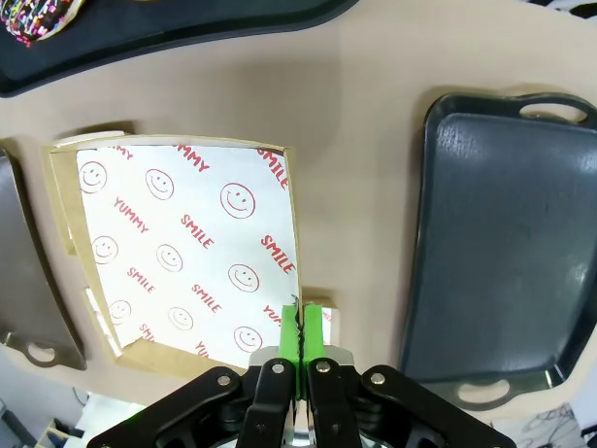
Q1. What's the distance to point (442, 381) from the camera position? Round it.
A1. 43 centimeters

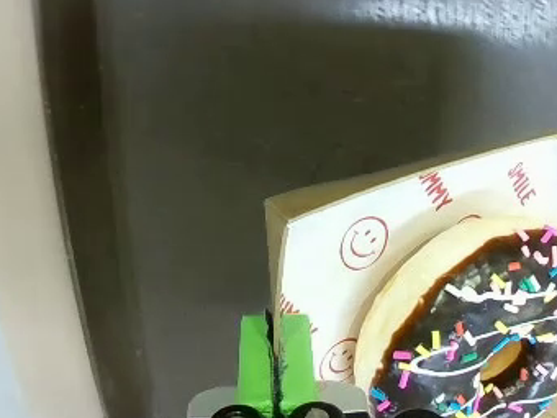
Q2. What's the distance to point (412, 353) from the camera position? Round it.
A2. 16 centimeters

